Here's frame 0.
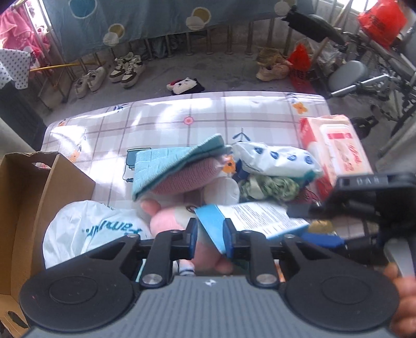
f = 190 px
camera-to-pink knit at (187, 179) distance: 24.2cm
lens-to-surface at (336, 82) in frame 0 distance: 64.0cm
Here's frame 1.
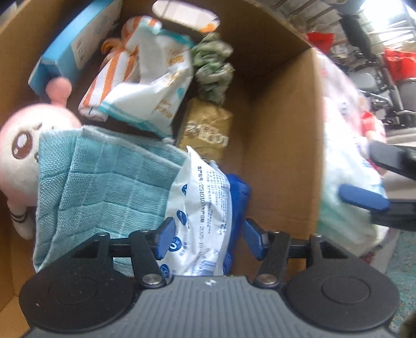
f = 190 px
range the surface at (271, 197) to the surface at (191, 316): 14.3cm
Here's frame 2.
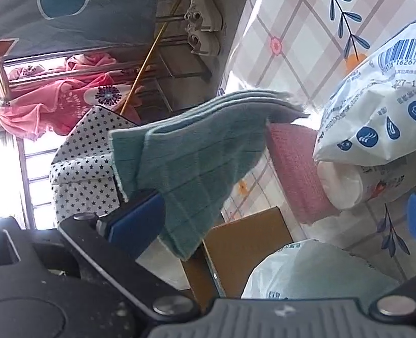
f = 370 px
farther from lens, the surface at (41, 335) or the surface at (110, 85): the surface at (110, 85)
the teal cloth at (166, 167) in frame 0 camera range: 22.1cm
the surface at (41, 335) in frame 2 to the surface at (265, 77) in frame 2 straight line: 43.2cm
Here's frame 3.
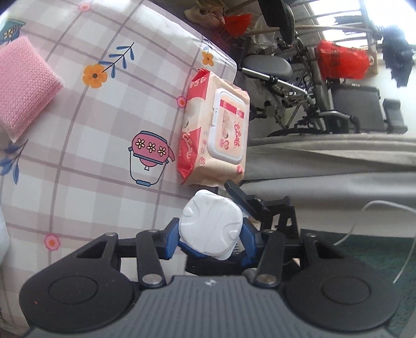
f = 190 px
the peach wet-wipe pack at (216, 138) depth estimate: 28.7cm
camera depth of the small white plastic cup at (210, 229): 12.4cm
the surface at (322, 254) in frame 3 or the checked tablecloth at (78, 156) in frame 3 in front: the surface at (322, 254) in frame 3
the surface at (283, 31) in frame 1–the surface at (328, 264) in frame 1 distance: 22.9cm
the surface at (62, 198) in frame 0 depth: 25.4cm
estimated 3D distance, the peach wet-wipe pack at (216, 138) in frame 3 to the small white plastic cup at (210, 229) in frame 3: 18.8cm
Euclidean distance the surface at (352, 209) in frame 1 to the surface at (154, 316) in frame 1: 19.1cm
